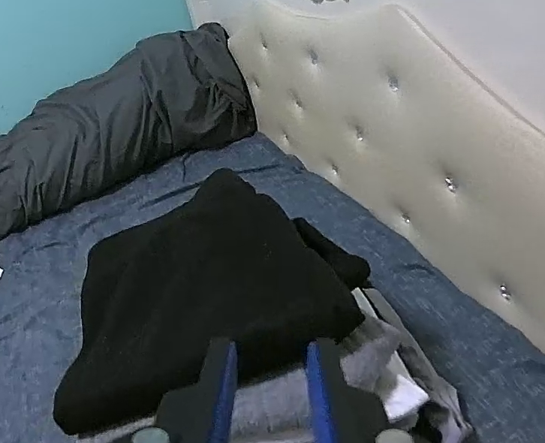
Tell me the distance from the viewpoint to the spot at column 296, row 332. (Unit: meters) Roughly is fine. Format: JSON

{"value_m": 0.30}

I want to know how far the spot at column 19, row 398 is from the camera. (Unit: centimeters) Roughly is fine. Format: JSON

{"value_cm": 58}

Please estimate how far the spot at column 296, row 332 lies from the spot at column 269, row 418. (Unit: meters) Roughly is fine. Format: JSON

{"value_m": 0.07}

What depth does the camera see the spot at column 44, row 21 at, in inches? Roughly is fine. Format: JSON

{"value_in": 43}

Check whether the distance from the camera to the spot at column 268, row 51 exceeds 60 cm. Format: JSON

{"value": true}

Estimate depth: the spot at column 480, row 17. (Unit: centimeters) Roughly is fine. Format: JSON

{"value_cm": 37}

